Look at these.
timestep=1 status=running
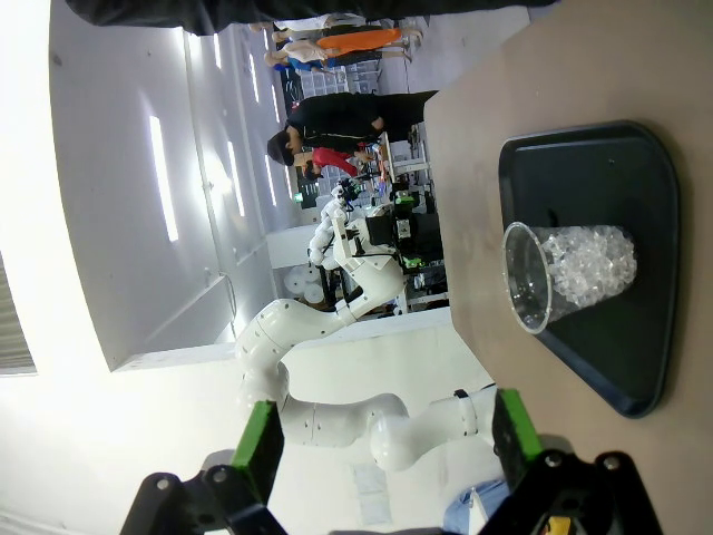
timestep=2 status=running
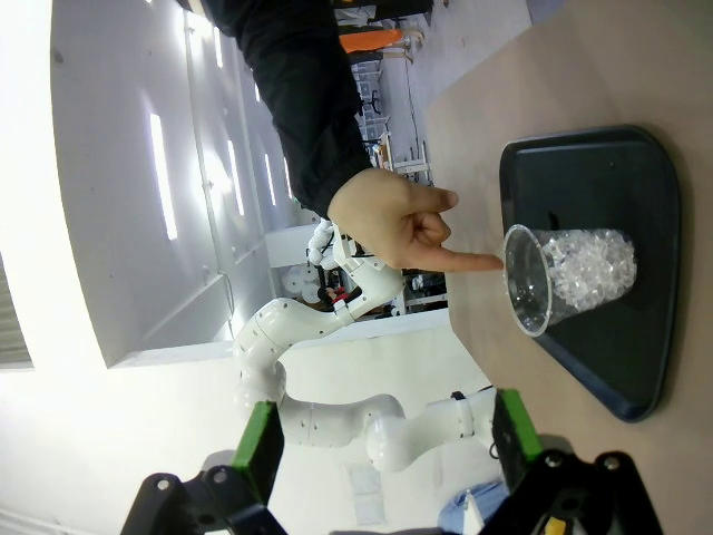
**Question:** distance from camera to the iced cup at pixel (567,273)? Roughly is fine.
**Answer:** 0.3m

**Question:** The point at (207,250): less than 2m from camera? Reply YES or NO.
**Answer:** NO

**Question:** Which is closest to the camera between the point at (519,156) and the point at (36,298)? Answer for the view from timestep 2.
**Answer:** the point at (519,156)

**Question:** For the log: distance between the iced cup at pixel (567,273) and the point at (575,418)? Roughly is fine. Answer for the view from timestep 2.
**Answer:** 0.3m

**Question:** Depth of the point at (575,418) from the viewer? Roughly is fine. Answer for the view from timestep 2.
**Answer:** 0.4m

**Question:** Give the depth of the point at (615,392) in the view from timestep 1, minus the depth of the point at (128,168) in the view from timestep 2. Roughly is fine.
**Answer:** -2.2m

